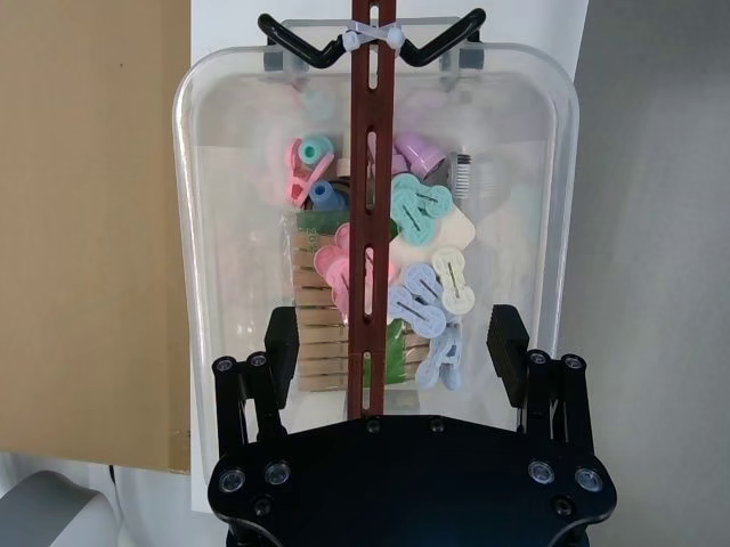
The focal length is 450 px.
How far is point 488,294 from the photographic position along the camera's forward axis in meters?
0.378

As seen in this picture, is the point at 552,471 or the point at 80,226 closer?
the point at 552,471

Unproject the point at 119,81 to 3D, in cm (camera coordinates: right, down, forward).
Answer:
(-22.0, -17.4, 40.1)

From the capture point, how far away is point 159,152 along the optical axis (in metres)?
0.415

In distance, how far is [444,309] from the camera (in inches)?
13.63

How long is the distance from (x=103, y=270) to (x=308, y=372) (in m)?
0.244

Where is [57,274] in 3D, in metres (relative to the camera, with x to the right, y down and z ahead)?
(-0.307, 0.000, 0.445)

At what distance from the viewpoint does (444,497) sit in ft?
0.342

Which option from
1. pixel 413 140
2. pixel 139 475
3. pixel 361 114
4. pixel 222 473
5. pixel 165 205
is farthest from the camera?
pixel 139 475

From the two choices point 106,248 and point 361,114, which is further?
point 106,248

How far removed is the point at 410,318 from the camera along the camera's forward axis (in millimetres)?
342

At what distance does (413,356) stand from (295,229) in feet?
0.450

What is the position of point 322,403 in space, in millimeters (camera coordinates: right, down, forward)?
(-34, 110, 377)

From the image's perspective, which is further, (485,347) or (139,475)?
(139,475)

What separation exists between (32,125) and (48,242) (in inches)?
4.31

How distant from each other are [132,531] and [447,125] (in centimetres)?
76.2

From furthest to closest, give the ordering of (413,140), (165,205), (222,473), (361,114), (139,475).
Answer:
1. (139,475)
2. (165,205)
3. (413,140)
4. (361,114)
5. (222,473)

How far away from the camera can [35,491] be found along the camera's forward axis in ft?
1.679

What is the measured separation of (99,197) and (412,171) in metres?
0.302

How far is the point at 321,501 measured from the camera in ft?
0.338

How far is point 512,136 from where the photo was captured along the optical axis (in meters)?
0.338

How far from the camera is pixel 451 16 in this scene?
33.0 centimetres

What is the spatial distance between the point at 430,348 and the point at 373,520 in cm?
26.0
